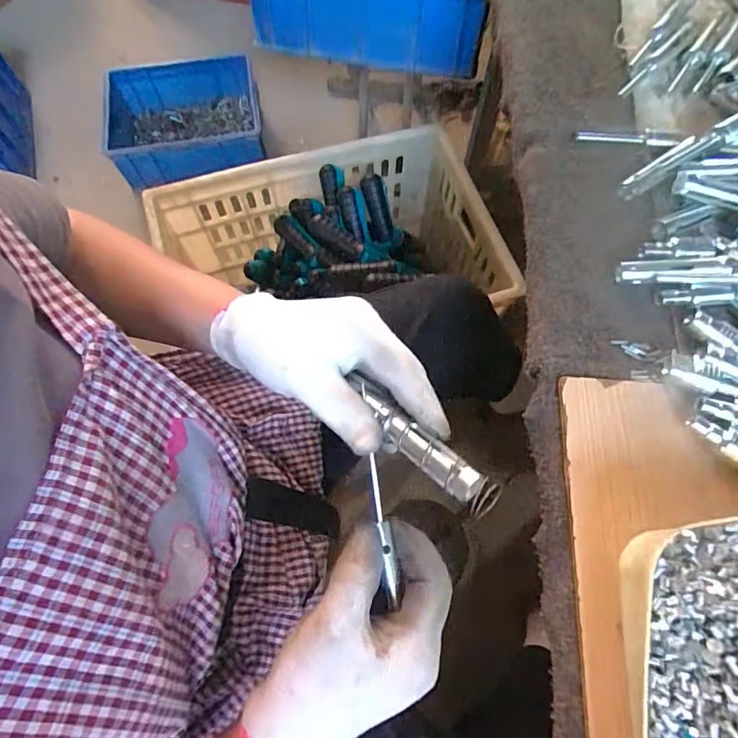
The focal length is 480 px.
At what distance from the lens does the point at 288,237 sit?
80.4 cm

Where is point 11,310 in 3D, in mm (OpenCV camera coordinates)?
(-159, -26, 211)

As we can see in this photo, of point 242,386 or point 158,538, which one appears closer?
point 158,538

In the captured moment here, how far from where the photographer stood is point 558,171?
0.420 meters

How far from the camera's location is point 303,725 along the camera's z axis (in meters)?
0.229

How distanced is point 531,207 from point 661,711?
14.04 inches

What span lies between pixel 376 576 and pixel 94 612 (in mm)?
134

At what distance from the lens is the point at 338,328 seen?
0.924 ft

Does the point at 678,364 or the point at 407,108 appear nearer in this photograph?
the point at 678,364

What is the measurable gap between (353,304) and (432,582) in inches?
6.50

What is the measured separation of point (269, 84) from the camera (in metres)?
1.225

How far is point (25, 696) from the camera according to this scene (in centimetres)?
18.0

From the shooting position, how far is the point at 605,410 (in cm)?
33.6

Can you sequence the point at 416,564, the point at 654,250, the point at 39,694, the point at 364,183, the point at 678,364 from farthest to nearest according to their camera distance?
the point at 364,183
the point at 654,250
the point at 678,364
the point at 416,564
the point at 39,694

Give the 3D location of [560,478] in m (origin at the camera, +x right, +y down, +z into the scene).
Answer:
(0.131, 0.074, 0.325)

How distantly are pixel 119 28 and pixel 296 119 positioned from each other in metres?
0.704

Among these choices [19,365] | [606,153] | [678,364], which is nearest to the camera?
[19,365]

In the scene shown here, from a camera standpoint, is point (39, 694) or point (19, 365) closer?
point (39, 694)

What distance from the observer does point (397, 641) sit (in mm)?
246

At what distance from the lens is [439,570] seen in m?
0.269

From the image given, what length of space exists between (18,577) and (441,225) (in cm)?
93.1

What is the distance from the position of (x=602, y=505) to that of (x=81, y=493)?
296mm

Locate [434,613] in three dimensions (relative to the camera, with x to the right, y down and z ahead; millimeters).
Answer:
(35, 132, 257)
